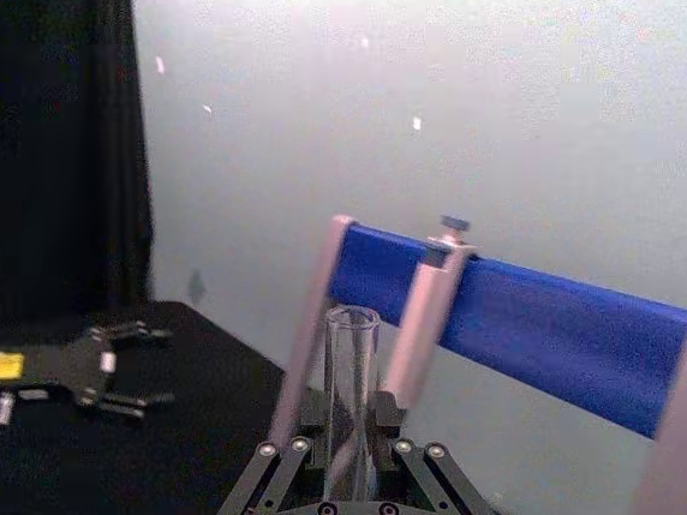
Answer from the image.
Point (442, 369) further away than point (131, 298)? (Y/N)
N

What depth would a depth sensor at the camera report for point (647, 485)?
Roughly 240 mm from the viewpoint.

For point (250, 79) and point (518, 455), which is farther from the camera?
Point (250, 79), it's more distant.

